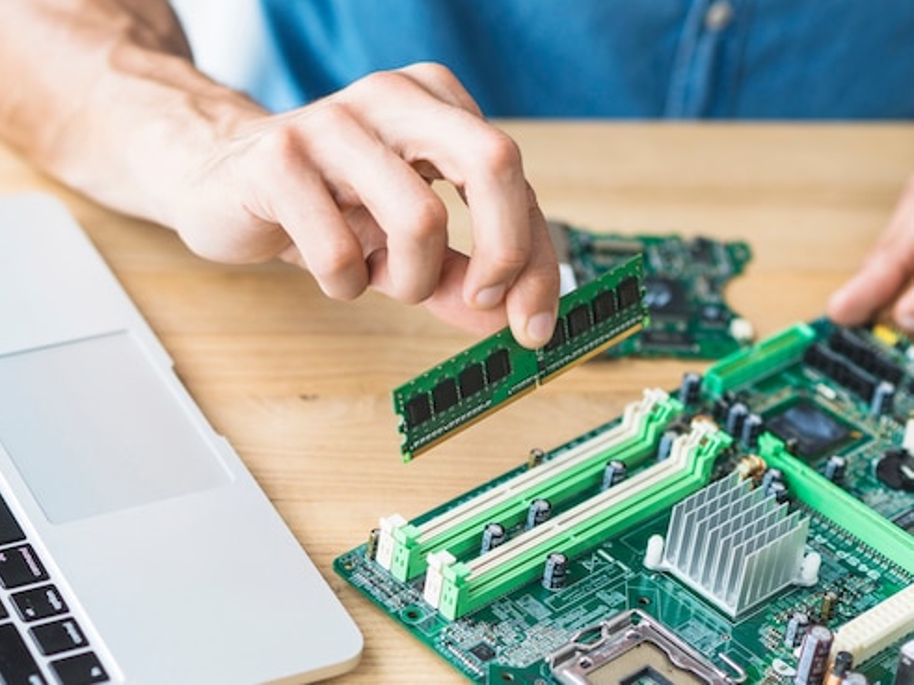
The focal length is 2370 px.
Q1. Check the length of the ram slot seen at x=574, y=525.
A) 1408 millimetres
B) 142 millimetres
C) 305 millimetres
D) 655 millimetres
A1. B

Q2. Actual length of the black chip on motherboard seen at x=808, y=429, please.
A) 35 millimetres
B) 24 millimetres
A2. A

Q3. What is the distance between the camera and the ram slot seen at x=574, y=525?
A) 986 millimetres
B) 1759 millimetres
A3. A

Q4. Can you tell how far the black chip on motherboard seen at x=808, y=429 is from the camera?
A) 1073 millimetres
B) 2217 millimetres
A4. A

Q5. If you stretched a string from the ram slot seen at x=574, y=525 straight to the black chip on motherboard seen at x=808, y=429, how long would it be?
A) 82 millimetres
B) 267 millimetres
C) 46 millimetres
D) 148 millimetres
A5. D

